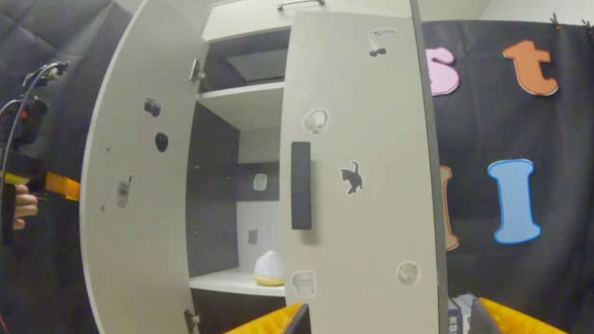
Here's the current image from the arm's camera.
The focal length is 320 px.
Checking: how far is the white shoe cabinet at pixel (308, 7) from my camera right now?
Answer: 25.7 inches.
What's the camera's distance to the point at (529, 237)?
Answer: 30.2 inches.
How much distance separates the camera from the point at (152, 139)?
Answer: 20.7 inches.
Can you tell me whether the point at (133, 160) or the point at (194, 215) is closer to the camera?
Answer: The point at (133, 160).
what is distance of the point at (172, 321) to the camera
Answer: 19.1 inches.
does the point at (521, 153) sit further than 50 inches away from the lens
True or false?
Answer: False.
